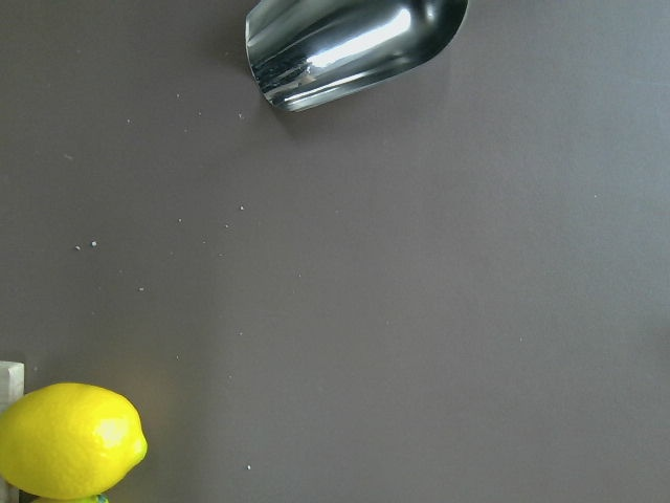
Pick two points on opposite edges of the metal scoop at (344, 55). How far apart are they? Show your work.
Physical size ≈ 12.3 cm
Edges: (247, 55), (436, 55)
Size in pixels = 436 - 247 = 189 px
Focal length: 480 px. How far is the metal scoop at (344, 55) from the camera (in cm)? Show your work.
Depth = focal length · physical size / size in pixels = 480 · 12.3 / 189 = 31.2 cm
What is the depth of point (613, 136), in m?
0.348
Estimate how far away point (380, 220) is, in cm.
34.1
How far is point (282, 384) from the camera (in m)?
0.341
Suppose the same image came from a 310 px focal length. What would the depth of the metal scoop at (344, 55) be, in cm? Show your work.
Depth = focal length · physical size / size in pixels = 310 · 12.3 / 189 = 20.2 cm
